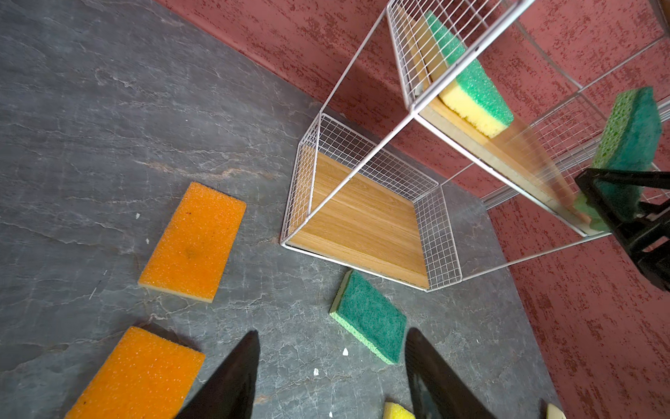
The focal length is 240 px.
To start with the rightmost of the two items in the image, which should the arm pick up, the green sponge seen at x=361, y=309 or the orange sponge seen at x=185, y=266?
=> the green sponge
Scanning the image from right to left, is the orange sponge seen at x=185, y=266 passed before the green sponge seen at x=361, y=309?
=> no
